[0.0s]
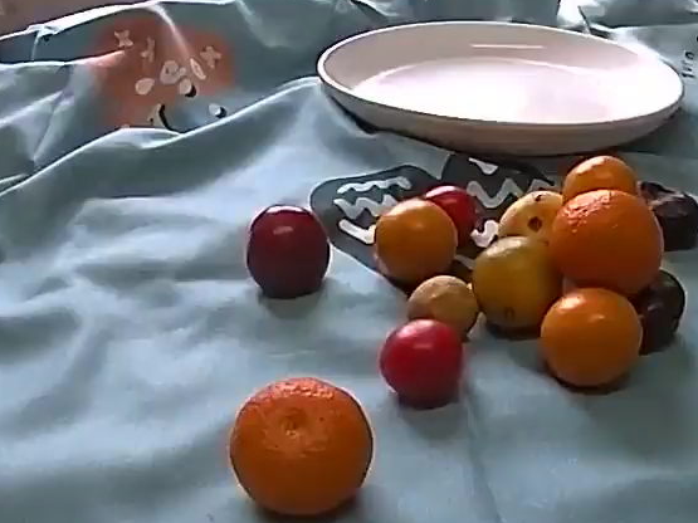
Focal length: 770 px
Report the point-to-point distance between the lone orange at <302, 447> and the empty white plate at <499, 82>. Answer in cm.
41.8 centimetres

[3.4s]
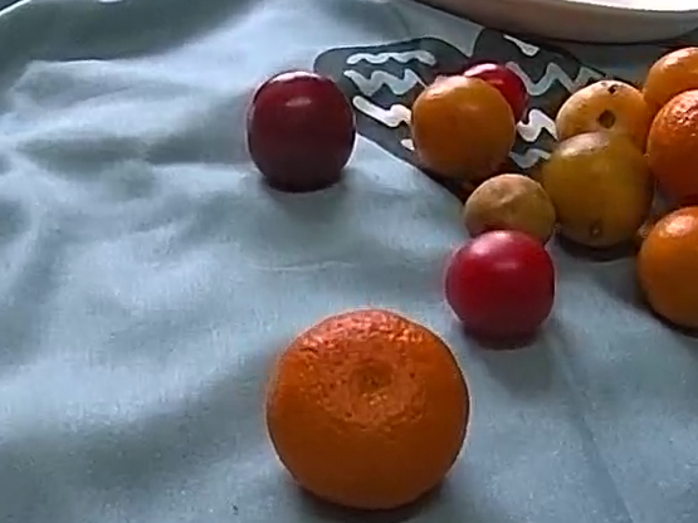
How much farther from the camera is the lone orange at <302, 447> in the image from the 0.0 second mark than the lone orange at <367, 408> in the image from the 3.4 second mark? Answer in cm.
7.2 centimetres

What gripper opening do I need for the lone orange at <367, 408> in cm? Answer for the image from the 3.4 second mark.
4.5 centimetres

